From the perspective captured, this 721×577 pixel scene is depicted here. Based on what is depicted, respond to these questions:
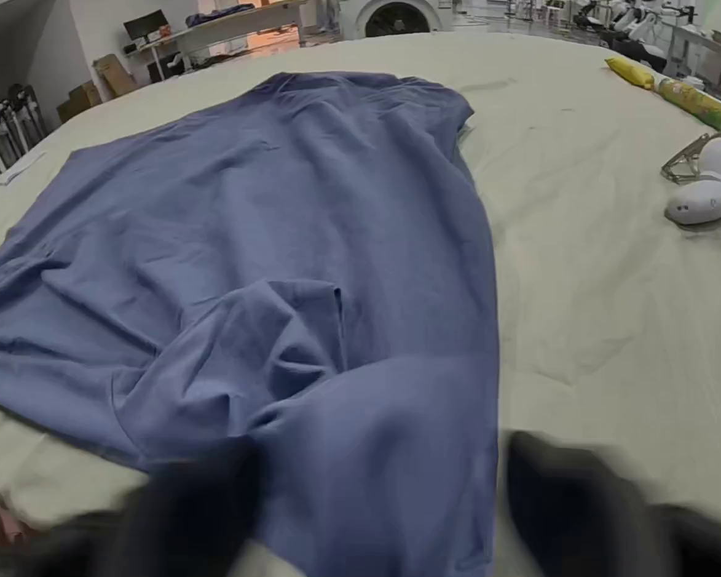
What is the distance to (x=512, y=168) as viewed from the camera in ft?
0.84

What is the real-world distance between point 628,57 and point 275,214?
16.147 feet

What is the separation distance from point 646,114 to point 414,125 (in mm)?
365

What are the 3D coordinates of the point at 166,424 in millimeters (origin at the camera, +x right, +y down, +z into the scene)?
(-92, 64, 143)

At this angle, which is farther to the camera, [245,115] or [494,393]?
[245,115]

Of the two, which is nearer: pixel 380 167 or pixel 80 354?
pixel 80 354

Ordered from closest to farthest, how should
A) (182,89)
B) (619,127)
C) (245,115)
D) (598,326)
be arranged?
(598,326)
(619,127)
(245,115)
(182,89)

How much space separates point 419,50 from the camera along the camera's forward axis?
0.60 metres

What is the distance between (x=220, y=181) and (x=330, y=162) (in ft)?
0.34

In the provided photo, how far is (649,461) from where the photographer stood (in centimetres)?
10.3

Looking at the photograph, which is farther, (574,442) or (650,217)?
(650,217)

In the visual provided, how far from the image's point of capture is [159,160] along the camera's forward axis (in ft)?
1.20

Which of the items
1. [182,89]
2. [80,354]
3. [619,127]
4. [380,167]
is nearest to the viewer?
[80,354]

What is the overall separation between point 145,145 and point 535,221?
0.49m

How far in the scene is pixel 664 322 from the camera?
0.468ft

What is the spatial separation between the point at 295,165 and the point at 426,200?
4.96 inches

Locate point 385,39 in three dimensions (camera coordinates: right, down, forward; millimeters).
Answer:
(55, -643, 755)

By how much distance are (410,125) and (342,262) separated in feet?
0.51

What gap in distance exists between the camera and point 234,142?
0.34 metres

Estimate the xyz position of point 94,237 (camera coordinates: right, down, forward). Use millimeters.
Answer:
(-252, -46, 268)

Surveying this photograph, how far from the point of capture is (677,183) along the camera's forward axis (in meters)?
0.22

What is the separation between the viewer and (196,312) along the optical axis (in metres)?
0.19

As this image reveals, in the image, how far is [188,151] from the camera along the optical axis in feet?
1.18
